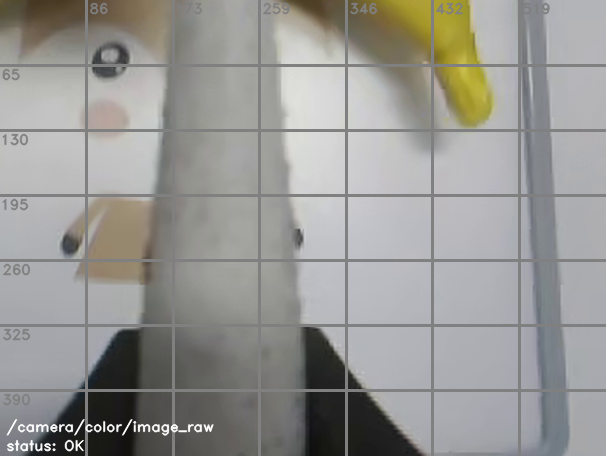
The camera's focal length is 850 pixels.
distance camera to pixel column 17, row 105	9.0 inches
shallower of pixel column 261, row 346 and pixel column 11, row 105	pixel column 261, row 346
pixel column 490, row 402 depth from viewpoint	10.0 inches
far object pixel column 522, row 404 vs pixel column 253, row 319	pixel column 522, row 404
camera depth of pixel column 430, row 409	9.9 inches
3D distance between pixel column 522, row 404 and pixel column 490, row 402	0.4 inches
